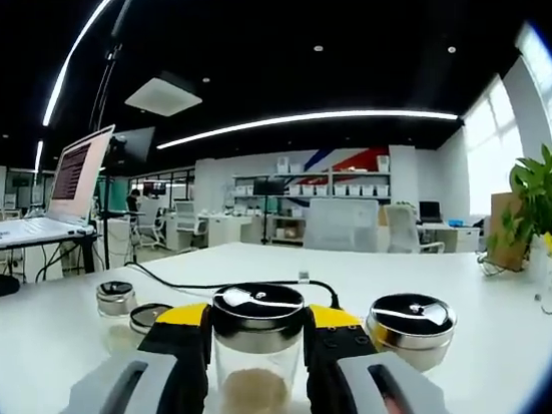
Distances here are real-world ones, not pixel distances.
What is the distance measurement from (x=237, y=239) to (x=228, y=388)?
11.415 ft

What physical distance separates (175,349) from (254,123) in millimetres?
3999

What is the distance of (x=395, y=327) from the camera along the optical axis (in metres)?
0.076

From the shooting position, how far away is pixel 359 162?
4.629 m

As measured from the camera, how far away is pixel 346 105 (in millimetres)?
3286

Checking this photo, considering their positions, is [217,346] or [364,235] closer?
[217,346]

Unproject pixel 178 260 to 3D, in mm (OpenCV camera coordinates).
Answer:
(-310, 171, 614)

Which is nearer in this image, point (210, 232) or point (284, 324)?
point (284, 324)

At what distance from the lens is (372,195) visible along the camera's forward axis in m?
4.364

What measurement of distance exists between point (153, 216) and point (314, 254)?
2184mm

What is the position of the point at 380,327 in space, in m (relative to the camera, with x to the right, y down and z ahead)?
(0.052, 0.058, 0.082)

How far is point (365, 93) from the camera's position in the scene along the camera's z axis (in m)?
2.847

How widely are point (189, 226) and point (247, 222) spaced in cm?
106.3

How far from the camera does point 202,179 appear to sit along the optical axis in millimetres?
5421

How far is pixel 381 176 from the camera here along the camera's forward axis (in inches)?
171.33

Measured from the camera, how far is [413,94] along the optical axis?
256.9 centimetres

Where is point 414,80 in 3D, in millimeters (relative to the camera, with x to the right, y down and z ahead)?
(2066, -1838, 2190)

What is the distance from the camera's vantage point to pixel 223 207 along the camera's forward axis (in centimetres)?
533.2

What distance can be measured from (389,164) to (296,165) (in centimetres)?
230.3

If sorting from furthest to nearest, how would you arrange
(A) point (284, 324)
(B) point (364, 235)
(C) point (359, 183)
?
1. (C) point (359, 183)
2. (B) point (364, 235)
3. (A) point (284, 324)

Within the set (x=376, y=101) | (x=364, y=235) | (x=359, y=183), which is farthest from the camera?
(x=359, y=183)

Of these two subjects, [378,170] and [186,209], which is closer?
[186,209]

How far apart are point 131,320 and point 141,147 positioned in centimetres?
175.6
